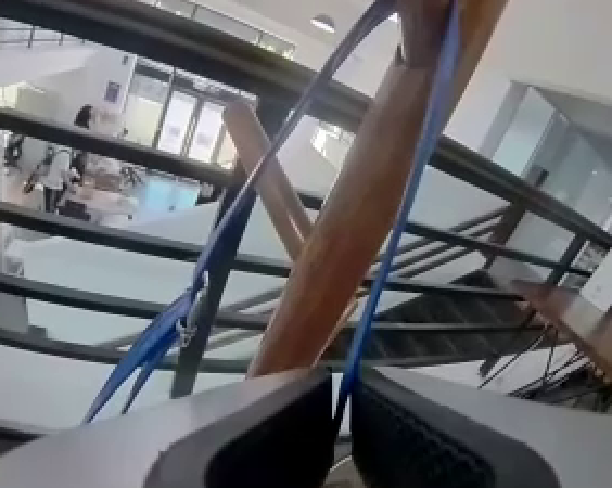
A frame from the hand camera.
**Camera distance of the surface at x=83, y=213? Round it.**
411 cm

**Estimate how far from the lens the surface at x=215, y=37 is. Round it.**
44 cm

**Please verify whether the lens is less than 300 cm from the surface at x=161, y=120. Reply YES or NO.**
NO

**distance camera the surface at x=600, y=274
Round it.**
105 cm

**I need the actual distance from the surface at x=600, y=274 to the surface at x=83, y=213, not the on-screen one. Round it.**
527 cm

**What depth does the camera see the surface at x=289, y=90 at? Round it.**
51 cm

